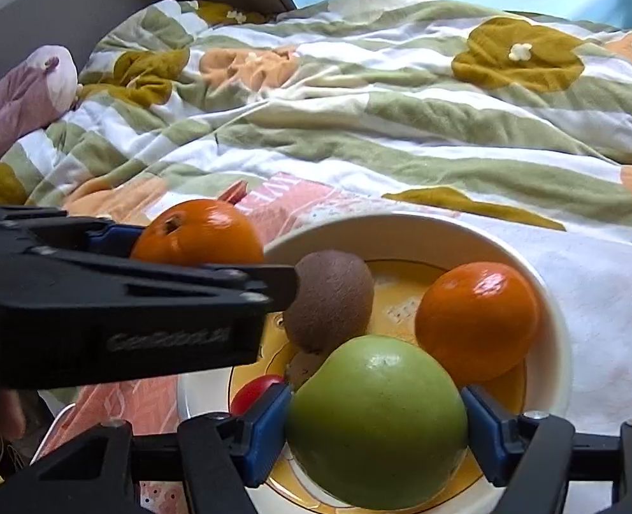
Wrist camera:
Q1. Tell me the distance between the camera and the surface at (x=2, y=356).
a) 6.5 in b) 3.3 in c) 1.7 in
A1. b

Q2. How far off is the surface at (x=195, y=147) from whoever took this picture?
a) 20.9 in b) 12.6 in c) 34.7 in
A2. c

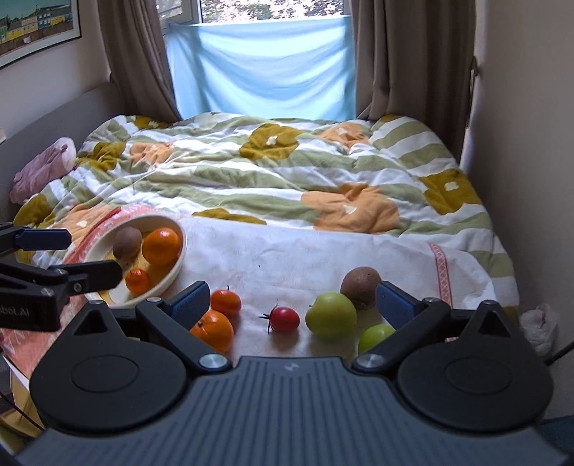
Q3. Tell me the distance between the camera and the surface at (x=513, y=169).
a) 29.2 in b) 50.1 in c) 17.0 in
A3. a

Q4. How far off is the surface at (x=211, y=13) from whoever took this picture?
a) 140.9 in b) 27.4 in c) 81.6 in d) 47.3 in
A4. d

